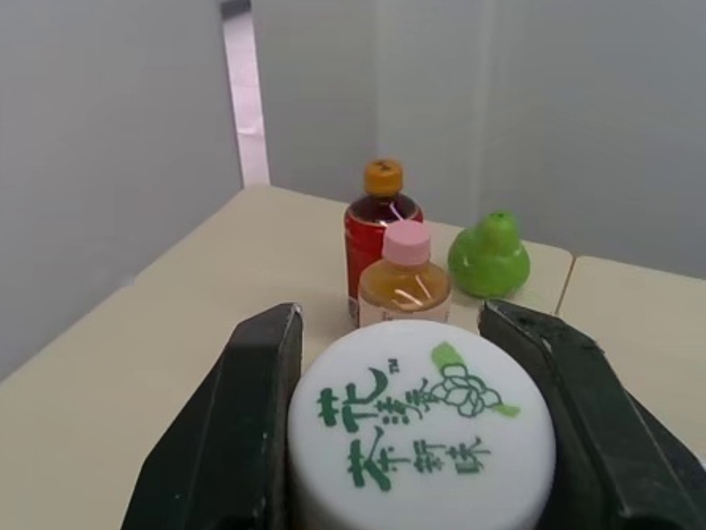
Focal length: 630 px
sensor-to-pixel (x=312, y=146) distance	89.0 cm
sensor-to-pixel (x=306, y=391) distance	7.6 cm
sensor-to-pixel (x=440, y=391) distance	7.4 cm
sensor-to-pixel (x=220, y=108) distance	85.2 cm
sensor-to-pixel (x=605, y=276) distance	56.7 cm
